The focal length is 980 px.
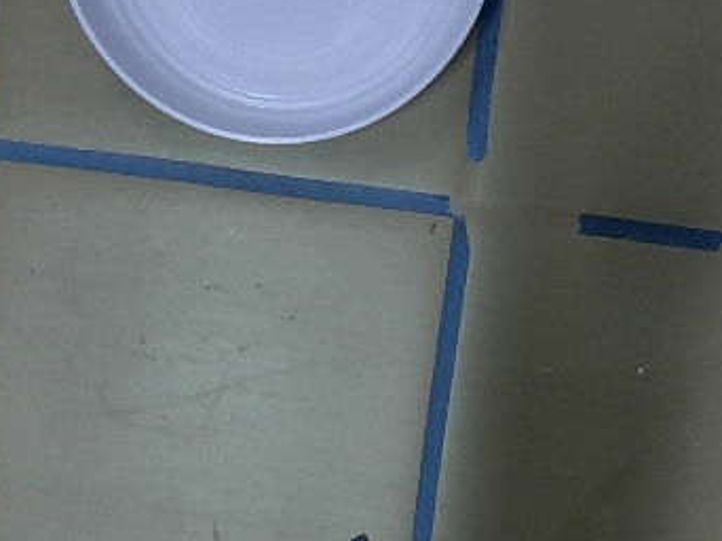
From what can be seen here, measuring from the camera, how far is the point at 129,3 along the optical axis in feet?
1.530

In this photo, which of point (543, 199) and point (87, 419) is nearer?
point (543, 199)

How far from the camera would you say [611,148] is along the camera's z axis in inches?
18.06

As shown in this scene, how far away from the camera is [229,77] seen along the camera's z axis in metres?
0.469

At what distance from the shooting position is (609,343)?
1.553 feet

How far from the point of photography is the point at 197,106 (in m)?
0.464

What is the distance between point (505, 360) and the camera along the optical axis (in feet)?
1.577

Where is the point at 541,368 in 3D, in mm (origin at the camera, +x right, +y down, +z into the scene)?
(90, 49, 479)

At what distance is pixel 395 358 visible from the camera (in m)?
0.487

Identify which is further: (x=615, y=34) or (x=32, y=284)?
(x=32, y=284)

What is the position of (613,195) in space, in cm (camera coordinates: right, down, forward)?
(12.2, -3.6, 46.2)

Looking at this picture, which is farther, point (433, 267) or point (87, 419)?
point (87, 419)

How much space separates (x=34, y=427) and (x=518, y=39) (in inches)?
12.19

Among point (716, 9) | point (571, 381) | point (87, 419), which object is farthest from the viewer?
point (87, 419)

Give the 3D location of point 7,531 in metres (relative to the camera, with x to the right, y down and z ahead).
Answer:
(-0.181, 0.134, 0.524)

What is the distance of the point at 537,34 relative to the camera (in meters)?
0.454

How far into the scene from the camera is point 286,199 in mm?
481

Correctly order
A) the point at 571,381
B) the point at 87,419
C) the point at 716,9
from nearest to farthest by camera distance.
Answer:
the point at 716,9 < the point at 571,381 < the point at 87,419

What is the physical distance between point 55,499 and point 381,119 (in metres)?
0.256

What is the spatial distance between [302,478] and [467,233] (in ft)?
0.493

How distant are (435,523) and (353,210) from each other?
0.164 meters

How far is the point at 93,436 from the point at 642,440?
277 mm

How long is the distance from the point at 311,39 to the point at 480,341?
167 millimetres
